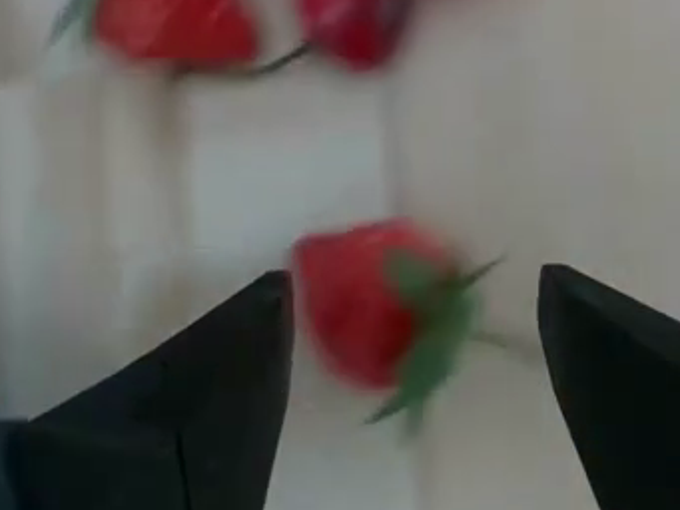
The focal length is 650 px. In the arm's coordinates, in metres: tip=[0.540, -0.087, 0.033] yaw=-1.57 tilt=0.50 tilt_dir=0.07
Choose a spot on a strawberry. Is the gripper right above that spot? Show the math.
Strawberry: pixel (377, 307)
Where the gripper would land: (408, 294)
Offset right in the picture ≈ -0.006 m
Offset up in the picture ≈ -0.003 m
Picture right, in the arm's axes = (cos(yaw), sin(yaw)) = (cos(-1.57), sin(-1.57)) = (0.001, -1.000)
Picture up, in the arm's axes = (-sin(yaw), cos(yaw)) = (1.000, 0.001)
Move = offset right · picture right + offset up · picture up = -0.006 · (0.001, -1.000) + (-0.003) · (1.000, 0.001) = (-0.003, 0.006) m
Target = tip + move = (0.540, -0.087) + (-0.003, 0.006) = (0.537, -0.081) m
Length of the move = √((-0.003)² + 0.006²) = 0.007 m
Lined up (within 0.02 m)? 0.007 < 0.02, so yes
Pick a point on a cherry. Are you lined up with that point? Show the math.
Cherry: pixel (357, 2)
Where the gripper would land: (408, 294)
Offset right in the picture ≈ -0.010 m
Offset up in the picture ≈ 0.058 m
Picture right, in the arm's axes = (cos(yaw), sin(yaw)) = (cos(-1.57), sin(-1.57)) = (0.001, -1.000)
Picture up, in the arm's axes = (-sin(yaw), cos(yaw)) = (1.000, 0.001)
Move = offset right · picture right + offset up · picture up = -0.010 · (0.001, -1.000) + 0.058 · (1.000, 0.001) = (0.058, 0.010) m
Target = tip + move = (0.540, -0.087) + (0.058, 0.010) = (0.598, -0.077) m
Length of the move = √(0.058² + 0.010²) = 0.059 m
Lined up (within 0.02 m)? 0.059 ≥ 0.02, so no
